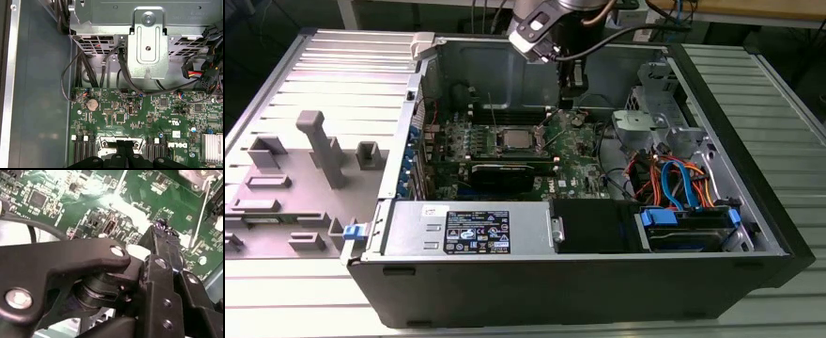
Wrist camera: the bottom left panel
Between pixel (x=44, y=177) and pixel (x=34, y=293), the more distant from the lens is pixel (x=44, y=177).
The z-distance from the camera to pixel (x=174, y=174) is 217 mm.
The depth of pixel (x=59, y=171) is 223 mm.
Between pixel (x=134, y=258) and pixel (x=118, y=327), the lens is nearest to pixel (x=118, y=327).
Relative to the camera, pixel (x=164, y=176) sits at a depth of 219 mm.
